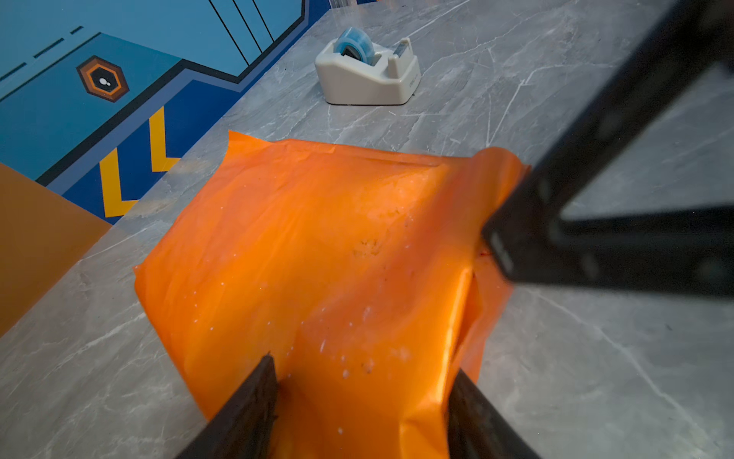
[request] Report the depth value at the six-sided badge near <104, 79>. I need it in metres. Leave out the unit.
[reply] 0.324
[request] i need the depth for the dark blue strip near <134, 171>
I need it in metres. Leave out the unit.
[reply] 0.371
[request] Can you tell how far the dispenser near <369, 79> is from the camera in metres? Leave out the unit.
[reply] 0.282
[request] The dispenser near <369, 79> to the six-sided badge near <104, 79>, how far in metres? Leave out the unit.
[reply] 0.336
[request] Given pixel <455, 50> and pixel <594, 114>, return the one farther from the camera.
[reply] pixel <455, 50>
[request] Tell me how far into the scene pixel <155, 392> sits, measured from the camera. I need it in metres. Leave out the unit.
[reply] 0.195
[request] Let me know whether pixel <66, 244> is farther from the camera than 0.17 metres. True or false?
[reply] True.
